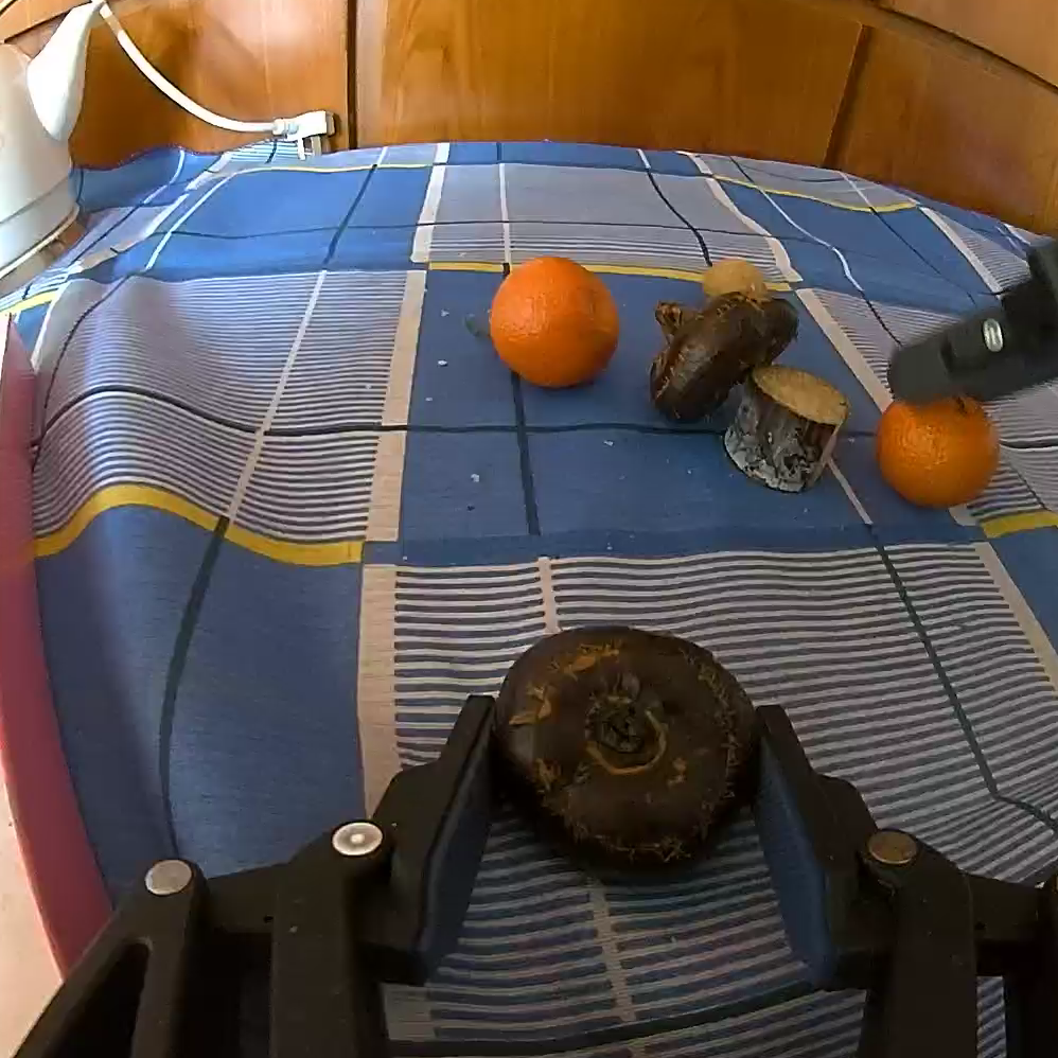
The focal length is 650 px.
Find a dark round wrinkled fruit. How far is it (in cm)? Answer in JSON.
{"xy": [624, 738], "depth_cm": 10.1}
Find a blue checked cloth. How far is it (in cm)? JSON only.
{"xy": [306, 518], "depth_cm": 15.0}
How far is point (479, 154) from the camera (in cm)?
36.0
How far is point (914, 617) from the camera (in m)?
0.158
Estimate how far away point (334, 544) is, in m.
0.146
